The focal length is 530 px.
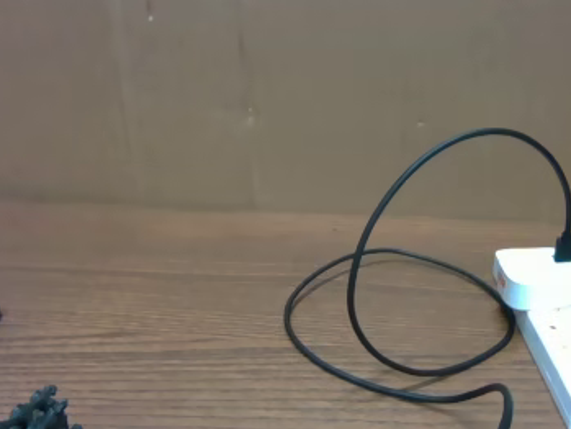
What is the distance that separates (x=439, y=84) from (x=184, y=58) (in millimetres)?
277

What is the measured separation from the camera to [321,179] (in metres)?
0.620

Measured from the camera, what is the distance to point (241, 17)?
57.0cm

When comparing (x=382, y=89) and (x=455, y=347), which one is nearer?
(x=455, y=347)

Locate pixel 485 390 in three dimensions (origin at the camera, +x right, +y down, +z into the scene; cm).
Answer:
(12.9, 11.4, 32.7)

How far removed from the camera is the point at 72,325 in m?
0.451

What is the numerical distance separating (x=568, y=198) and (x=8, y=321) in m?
0.452

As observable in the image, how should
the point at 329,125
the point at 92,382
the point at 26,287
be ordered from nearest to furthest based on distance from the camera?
1. the point at 92,382
2. the point at 26,287
3. the point at 329,125

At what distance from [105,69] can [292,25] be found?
220 mm

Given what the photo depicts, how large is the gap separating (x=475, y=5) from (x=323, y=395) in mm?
399

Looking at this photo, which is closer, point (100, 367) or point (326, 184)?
point (100, 367)

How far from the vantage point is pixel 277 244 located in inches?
22.07

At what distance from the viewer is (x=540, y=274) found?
0.377m

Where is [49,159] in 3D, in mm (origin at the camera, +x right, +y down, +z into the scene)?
(-286, -67, 693)

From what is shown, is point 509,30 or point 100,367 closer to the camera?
point 100,367

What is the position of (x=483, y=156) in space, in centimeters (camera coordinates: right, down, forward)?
(21.8, -6.4, 56.5)

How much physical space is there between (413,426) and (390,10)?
0.399 metres

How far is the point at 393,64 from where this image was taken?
0.552 metres

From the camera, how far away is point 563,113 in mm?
530

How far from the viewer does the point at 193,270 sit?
0.519 metres

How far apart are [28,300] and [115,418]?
0.191 meters

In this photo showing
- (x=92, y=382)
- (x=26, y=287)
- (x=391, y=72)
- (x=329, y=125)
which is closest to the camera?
(x=92, y=382)

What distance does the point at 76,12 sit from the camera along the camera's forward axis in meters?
0.610
